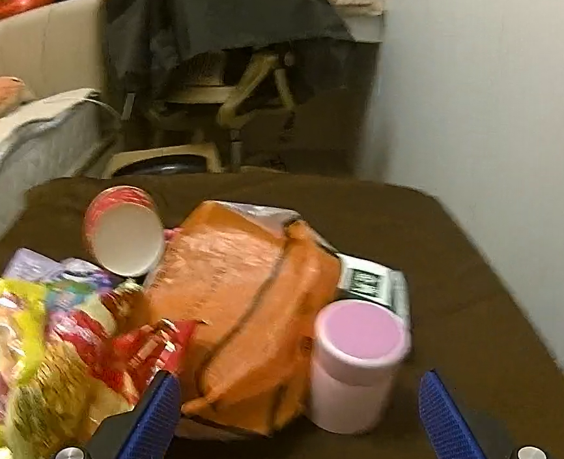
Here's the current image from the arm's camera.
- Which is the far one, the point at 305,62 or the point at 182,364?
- The point at 305,62.
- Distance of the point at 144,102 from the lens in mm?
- Maybe 1145mm.
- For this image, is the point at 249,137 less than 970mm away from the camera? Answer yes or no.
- No.
